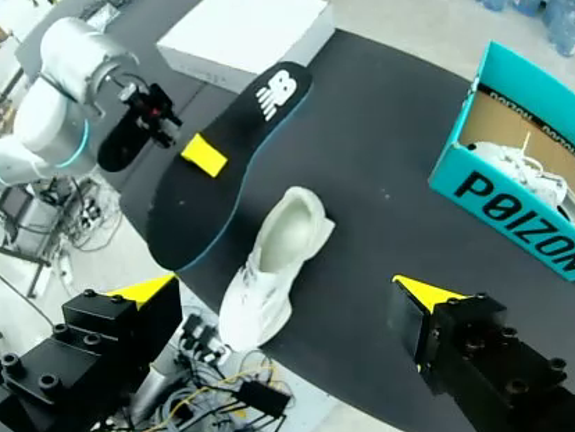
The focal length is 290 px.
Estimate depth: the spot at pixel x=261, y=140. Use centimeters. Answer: I'd say 28.5 centimeters.
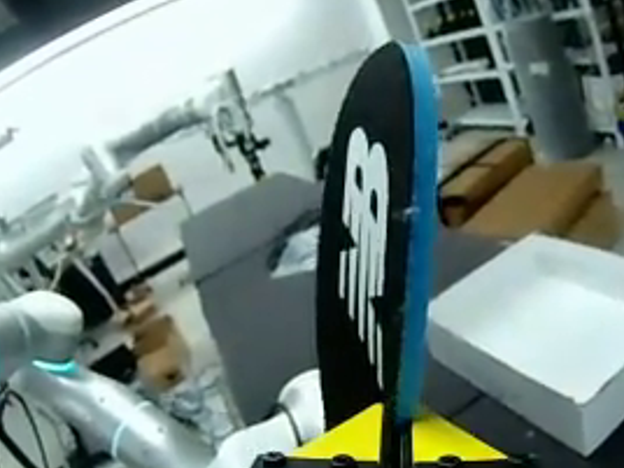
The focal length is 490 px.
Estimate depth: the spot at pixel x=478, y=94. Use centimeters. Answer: I'd say 507.2 centimeters.
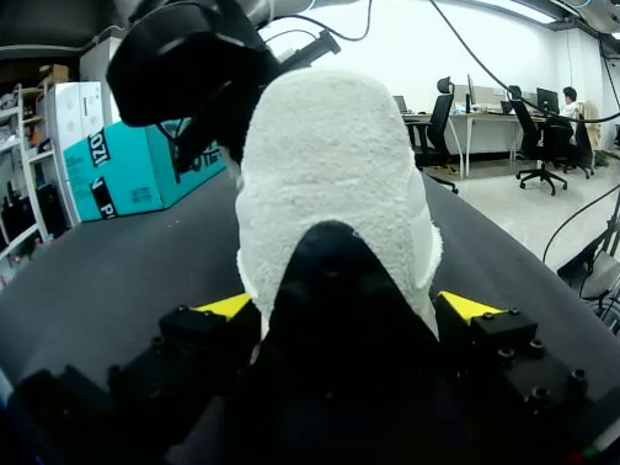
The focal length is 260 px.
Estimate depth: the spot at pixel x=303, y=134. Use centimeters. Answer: I'd say 6.9 centimeters.
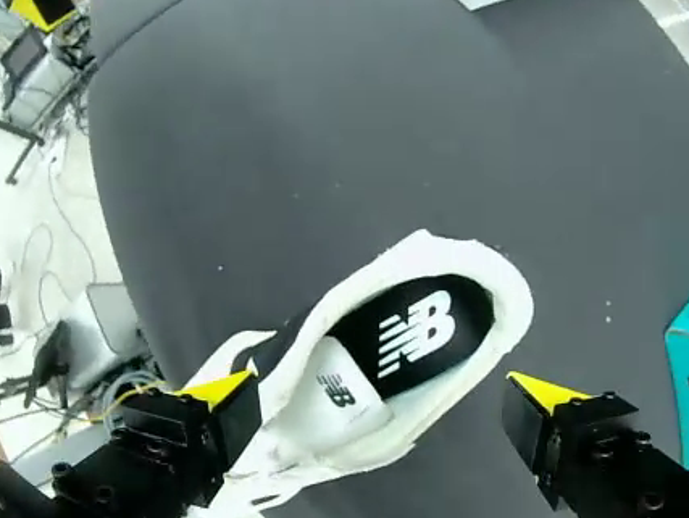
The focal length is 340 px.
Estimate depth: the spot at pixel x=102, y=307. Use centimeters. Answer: I'd say 77.8 centimeters.
